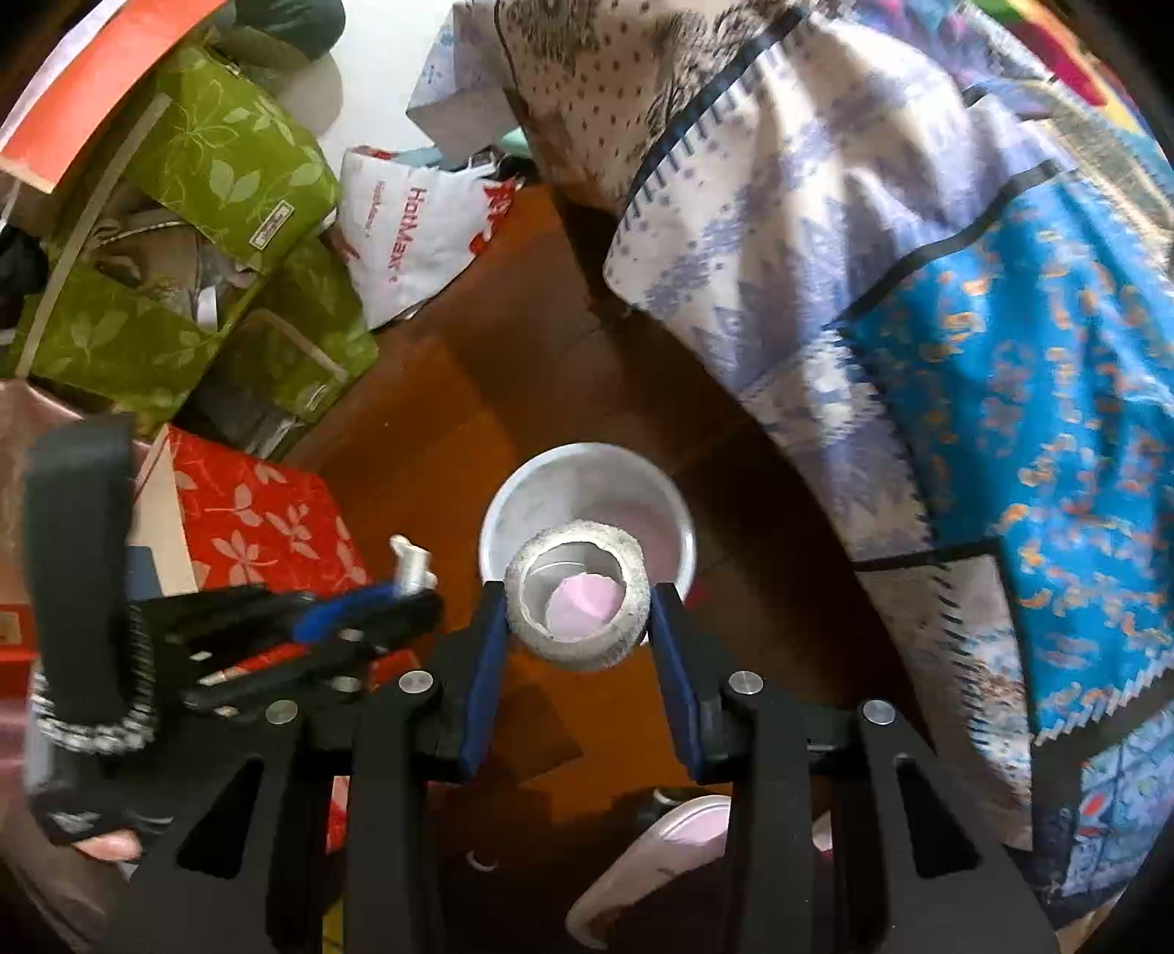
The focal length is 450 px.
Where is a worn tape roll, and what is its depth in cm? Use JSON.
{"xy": [527, 597], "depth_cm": 11.2}
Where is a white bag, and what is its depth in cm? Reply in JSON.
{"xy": [413, 227], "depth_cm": 60.0}
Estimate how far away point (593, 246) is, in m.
0.50
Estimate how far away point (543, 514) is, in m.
0.48
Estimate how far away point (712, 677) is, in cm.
7.9
